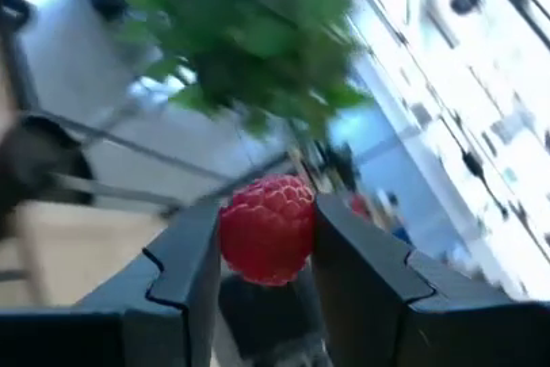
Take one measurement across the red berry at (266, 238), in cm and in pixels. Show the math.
Physical size ≈ 2.5 cm
Endpoints: (266, 178), (266, 285)
Apparent size = 285 - 178 = 107 px
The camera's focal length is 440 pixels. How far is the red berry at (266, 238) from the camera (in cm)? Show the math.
Depth = focal length * physical size / apparent size = 440 * 2.5 / 107 = 10.3 cm
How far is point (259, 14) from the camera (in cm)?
29.3
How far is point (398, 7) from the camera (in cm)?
382.1
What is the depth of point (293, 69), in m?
0.30
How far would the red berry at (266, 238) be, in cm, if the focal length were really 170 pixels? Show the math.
Depth = focal length * physical size / apparent size = 170 * 2.5 / 107 = 4.0 cm
